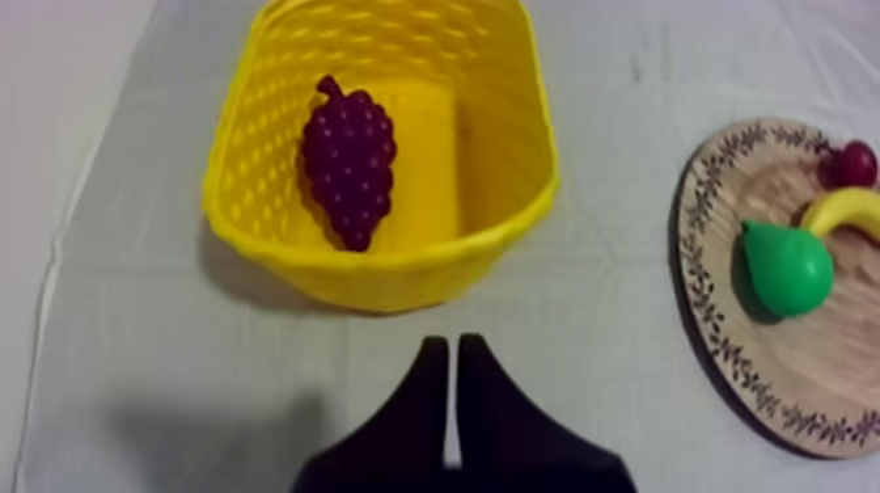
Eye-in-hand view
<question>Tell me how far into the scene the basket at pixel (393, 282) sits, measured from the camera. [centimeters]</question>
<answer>~25.8 centimeters</answer>
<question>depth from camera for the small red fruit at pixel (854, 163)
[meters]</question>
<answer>~0.350 meters</answer>
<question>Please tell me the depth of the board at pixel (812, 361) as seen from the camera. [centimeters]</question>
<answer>~31.9 centimeters</answer>
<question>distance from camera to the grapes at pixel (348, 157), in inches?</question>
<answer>~13.2 inches</answer>
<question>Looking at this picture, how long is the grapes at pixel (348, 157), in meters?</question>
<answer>~0.108 meters</answer>
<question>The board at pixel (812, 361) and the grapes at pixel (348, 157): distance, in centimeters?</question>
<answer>~39.2 centimeters</answer>
